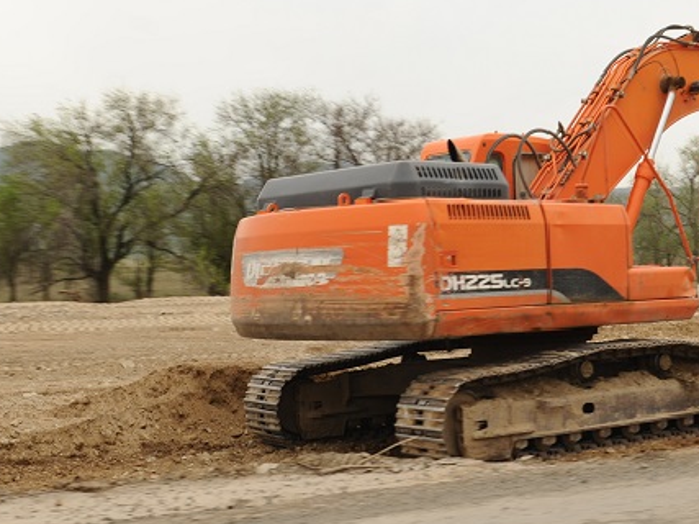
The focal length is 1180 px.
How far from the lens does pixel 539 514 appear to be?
602 cm

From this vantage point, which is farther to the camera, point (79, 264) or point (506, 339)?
point (79, 264)

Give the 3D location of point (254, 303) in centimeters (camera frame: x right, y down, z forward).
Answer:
(-68, 30, 858)

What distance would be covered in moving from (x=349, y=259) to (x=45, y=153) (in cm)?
1851

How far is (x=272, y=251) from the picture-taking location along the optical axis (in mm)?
8435

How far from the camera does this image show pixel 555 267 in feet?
27.0

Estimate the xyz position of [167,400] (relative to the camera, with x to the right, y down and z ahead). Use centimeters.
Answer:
(-160, 121, 1058)

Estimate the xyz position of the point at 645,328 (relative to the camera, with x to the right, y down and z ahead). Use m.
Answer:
(4.62, 1.04, 18.21)

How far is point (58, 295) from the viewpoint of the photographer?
83.7ft

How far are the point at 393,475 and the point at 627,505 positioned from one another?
1708 millimetres

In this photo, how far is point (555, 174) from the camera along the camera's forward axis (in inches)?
355

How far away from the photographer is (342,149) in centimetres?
2778

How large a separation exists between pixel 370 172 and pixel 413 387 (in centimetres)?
153

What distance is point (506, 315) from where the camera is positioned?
7975 millimetres

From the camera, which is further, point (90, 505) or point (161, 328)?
point (161, 328)

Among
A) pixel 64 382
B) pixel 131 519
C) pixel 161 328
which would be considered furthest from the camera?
pixel 161 328

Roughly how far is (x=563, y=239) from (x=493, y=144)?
3.55 ft

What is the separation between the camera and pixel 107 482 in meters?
7.47

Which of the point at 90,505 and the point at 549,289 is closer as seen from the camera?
the point at 90,505

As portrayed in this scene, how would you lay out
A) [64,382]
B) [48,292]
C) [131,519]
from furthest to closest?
1. [48,292]
2. [64,382]
3. [131,519]

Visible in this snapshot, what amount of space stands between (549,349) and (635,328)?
31.7ft

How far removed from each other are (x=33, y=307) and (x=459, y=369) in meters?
11.0

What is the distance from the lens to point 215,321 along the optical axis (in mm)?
17949
